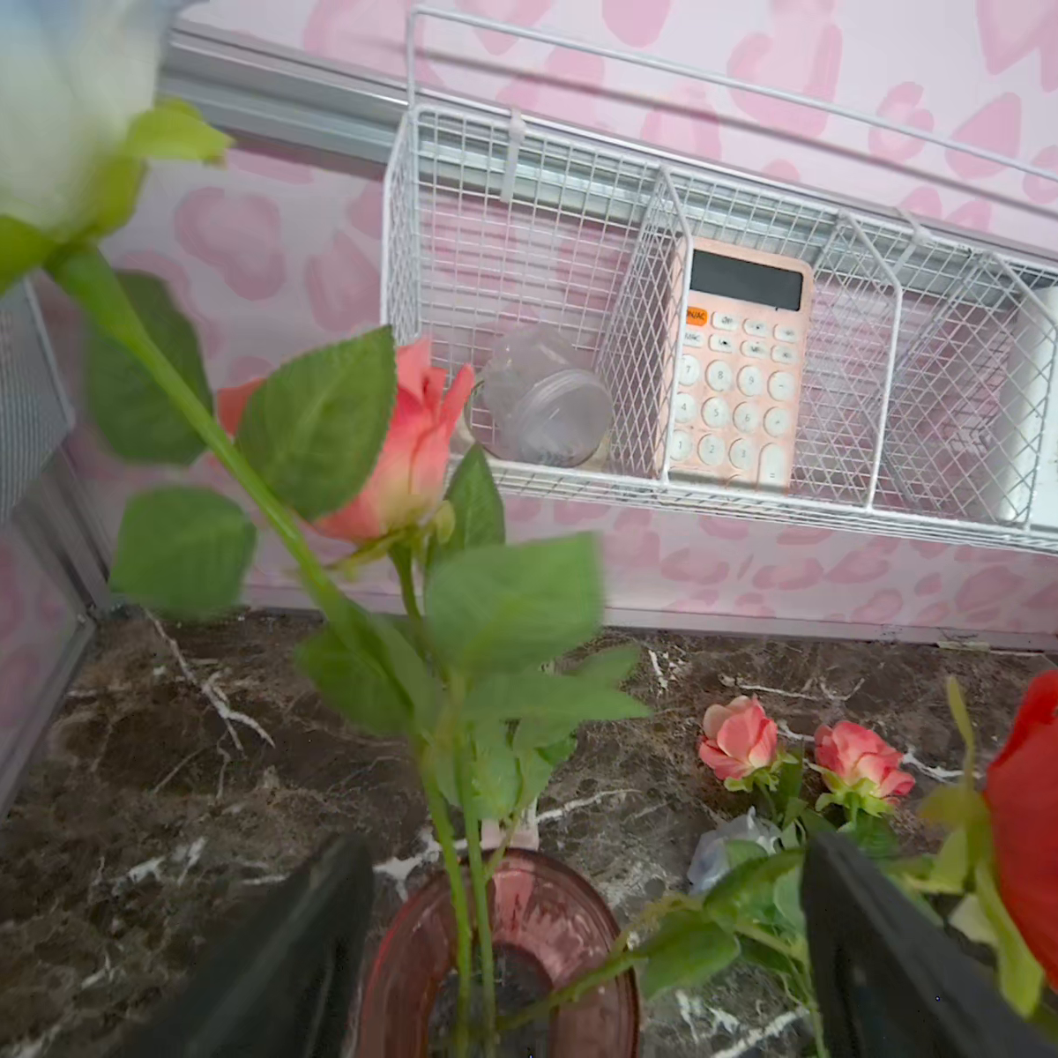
Would the calculator need a longer hook than the pink rose at (737, 747) to pull it in to the camera?
=> No
Pushing it away from the image centre, which direction does the calculator go: left or right?
=> Right
In a camera coordinate system whose z axis points into the scene, would the pink rose at (737, 747) sit at a lower z than the calculator?
=> No
